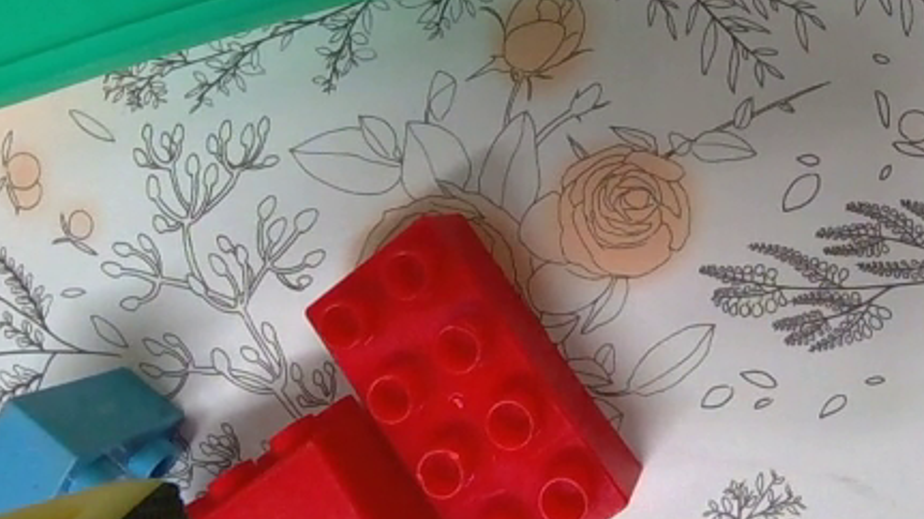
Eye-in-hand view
In which horizontal direction must the blue lego at (58, 440) be translated to be centred in the frame?
Answer:
Right.
If we drive the gripper forward 0.03 metres, do the fingertips go past the point where they'd be even with the blue lego at (58, 440)?
Answer:
No.
